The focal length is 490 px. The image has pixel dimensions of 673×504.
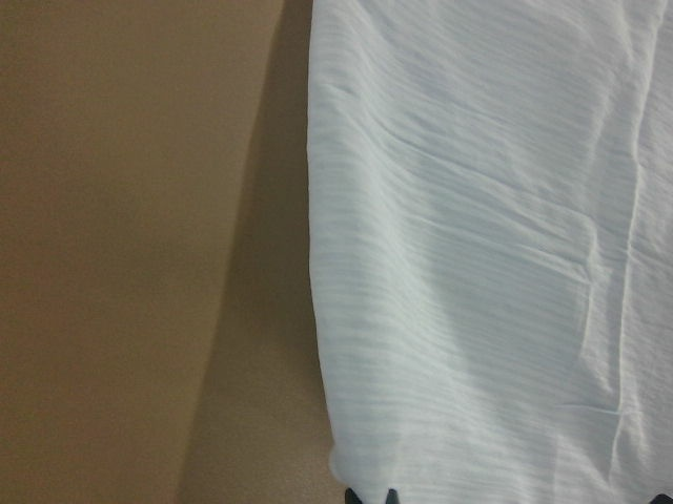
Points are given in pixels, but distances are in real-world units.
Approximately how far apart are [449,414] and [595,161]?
5.71 inches

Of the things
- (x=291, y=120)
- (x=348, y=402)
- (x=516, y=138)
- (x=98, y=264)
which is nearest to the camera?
(x=348, y=402)

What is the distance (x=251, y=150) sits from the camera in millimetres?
200

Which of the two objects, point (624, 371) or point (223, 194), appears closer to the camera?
point (223, 194)

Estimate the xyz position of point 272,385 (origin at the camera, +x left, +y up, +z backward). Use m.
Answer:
(0.026, -0.054, -0.201)

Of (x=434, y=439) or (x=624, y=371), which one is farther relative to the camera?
(x=624, y=371)

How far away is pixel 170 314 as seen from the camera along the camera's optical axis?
19.0 cm

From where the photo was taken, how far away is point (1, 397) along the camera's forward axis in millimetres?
174

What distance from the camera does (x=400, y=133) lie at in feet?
0.709

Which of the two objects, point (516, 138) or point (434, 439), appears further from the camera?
point (516, 138)

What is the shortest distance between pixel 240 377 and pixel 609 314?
0.596ft

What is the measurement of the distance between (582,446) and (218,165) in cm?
21.4

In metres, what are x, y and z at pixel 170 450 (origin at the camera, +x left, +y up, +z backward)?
(0.064, -0.076, -0.190)

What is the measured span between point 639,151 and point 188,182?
0.224 m

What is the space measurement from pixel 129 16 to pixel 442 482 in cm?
22.7

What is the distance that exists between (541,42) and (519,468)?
202mm

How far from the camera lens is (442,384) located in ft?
0.693

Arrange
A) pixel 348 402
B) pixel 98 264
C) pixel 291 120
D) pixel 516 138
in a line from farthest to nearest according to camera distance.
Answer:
pixel 516 138 → pixel 291 120 → pixel 98 264 → pixel 348 402

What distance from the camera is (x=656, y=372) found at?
25.2cm

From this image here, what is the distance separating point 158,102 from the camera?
0.626ft

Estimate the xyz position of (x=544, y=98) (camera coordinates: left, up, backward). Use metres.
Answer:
(-0.100, 0.076, -0.236)

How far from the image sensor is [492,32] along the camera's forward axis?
9.04 inches

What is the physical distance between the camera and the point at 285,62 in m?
0.204
